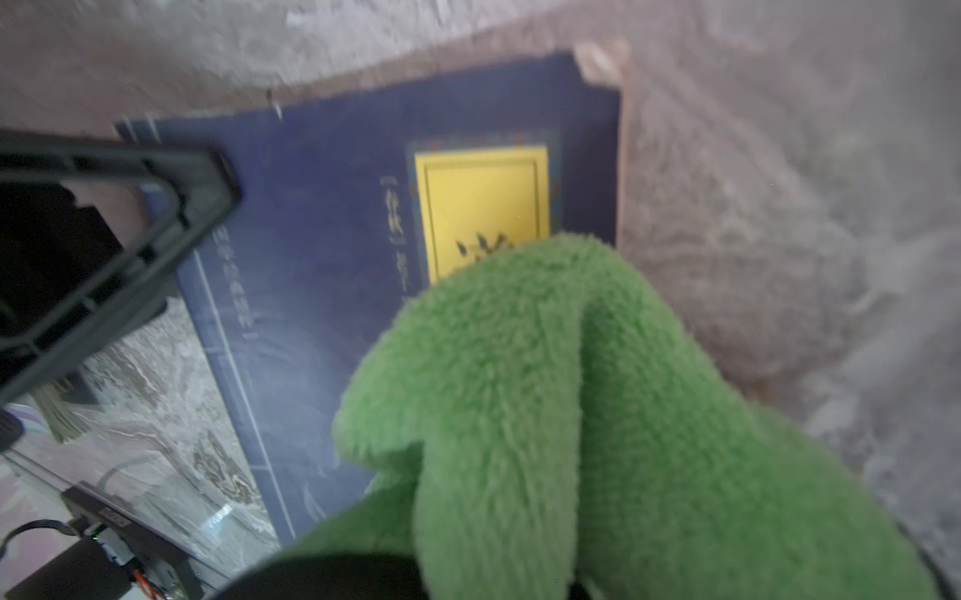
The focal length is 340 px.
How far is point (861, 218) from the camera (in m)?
0.06
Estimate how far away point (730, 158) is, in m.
0.07
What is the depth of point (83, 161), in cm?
9.0
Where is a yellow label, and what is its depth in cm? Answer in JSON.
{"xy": [483, 202], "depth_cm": 8.1}
